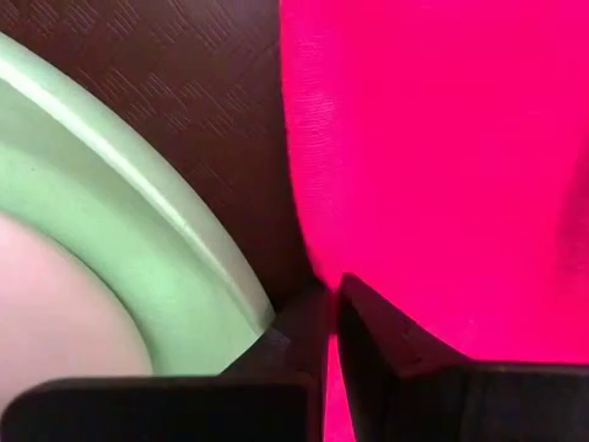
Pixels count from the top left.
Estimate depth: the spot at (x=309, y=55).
The camera is separated from the spot at (x=309, y=55) by 0.087 m.
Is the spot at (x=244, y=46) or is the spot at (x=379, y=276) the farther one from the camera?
In this photo, of the spot at (x=244, y=46) and the spot at (x=379, y=276), the more distant one is the spot at (x=379, y=276).
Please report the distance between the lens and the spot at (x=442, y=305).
The distance from the camera to the spot at (x=442, y=305) comes out to 0.116 m.
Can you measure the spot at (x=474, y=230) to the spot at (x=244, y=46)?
The spot at (x=474, y=230) and the spot at (x=244, y=46) are 0.075 m apart.
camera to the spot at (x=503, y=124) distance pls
The spot at (x=503, y=124) appears at a camera distance of 0.091 m.
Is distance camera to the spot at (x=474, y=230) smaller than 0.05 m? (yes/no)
No
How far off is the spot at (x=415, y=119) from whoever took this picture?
Seen from the camera, the spot at (x=415, y=119) lies at a depth of 0.093 m.
